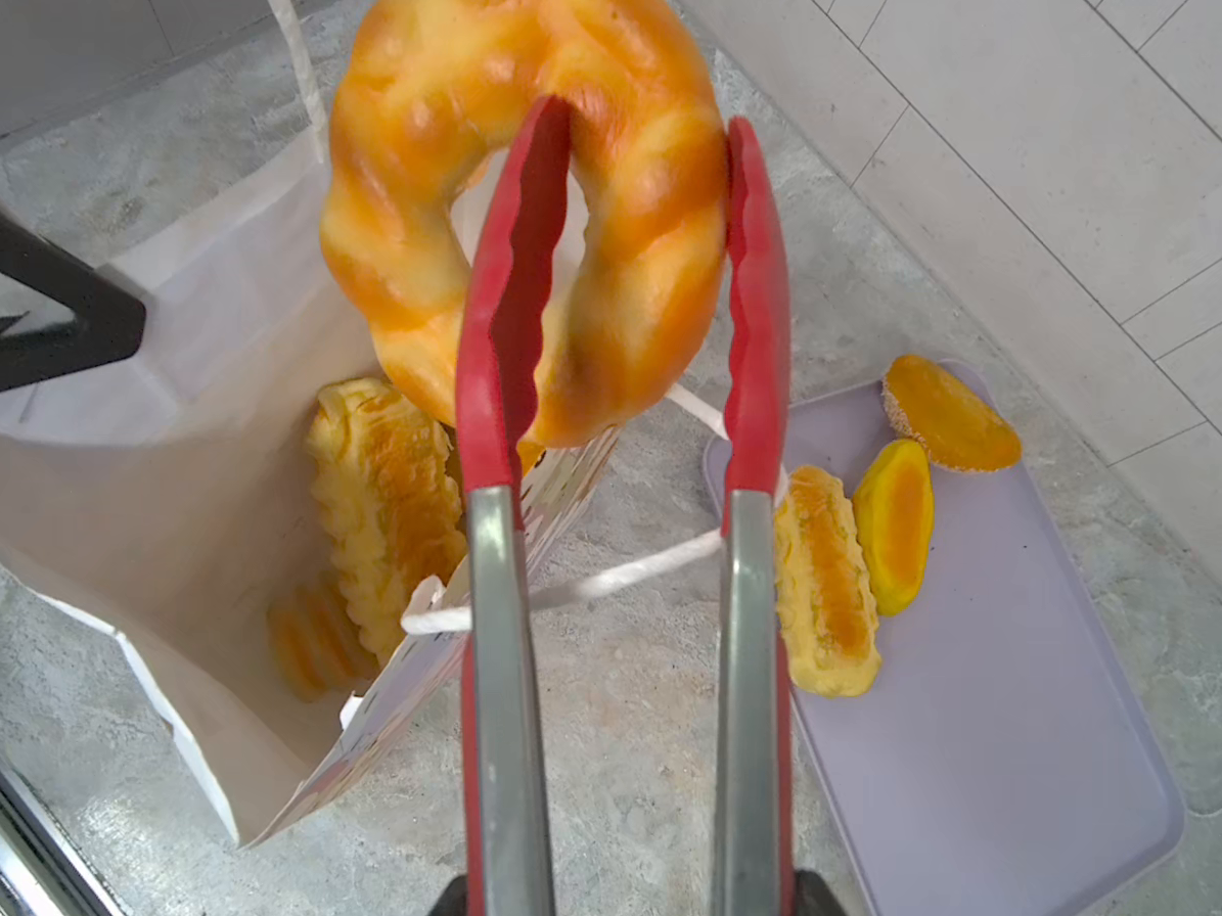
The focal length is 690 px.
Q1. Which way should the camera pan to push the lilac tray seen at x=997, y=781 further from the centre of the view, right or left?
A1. left

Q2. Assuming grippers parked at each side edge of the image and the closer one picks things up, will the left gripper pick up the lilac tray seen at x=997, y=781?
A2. no

